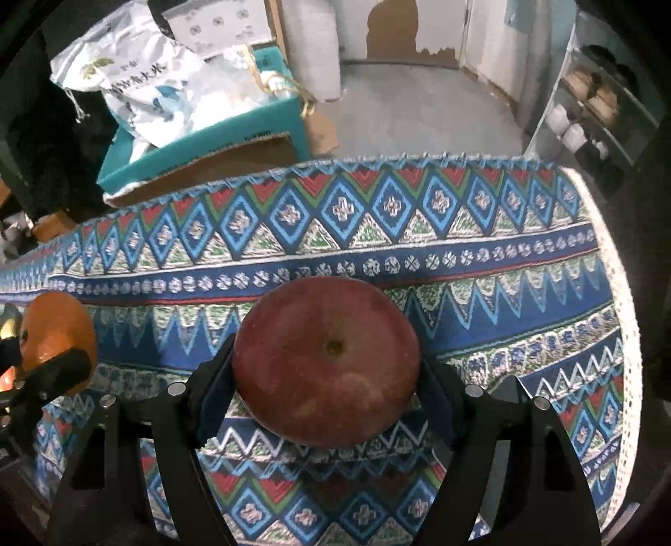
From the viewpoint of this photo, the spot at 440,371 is 8.1 centimetres away.
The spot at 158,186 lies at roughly 33.1 centimetres from the camera.
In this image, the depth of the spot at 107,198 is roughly 31.0 centimetres.
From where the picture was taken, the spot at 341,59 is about 104.0 centimetres away.
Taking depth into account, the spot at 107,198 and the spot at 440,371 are 49.4 centimetres apart.
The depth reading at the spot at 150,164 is 29.2 centimetres.
